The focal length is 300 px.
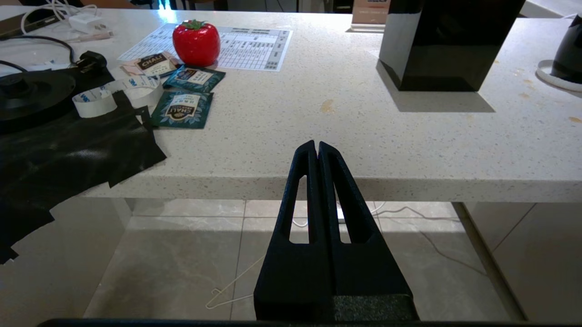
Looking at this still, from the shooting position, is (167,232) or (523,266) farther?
(167,232)

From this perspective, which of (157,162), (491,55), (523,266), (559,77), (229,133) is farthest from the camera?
(523,266)

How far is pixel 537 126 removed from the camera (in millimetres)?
408

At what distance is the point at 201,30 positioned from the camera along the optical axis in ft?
1.54

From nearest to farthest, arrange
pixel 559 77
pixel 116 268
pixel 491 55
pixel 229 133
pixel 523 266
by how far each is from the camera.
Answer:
1. pixel 229 133
2. pixel 491 55
3. pixel 559 77
4. pixel 523 266
5. pixel 116 268

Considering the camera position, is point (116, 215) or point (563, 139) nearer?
point (563, 139)

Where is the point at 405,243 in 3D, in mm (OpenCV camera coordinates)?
(507, 339, 1331)

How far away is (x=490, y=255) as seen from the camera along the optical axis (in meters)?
1.24

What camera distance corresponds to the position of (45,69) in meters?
0.47

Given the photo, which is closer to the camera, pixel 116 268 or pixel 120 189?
pixel 120 189

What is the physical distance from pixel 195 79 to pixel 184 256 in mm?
1045

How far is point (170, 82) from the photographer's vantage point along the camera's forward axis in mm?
442

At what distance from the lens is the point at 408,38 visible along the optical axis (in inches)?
16.96

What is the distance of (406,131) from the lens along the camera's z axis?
15.40 inches

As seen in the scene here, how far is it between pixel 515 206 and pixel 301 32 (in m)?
1.00

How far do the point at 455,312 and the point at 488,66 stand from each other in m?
1.04

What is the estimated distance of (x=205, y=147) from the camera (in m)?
0.35

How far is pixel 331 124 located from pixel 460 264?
119.2 cm

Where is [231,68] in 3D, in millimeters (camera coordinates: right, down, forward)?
(-107, -174, 513)

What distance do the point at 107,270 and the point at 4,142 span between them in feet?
3.71

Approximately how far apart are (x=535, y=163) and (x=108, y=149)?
0.50m

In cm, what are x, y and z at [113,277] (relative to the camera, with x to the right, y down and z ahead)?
(-75.7, 46.1, 123.6)

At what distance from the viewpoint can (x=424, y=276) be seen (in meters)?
1.23
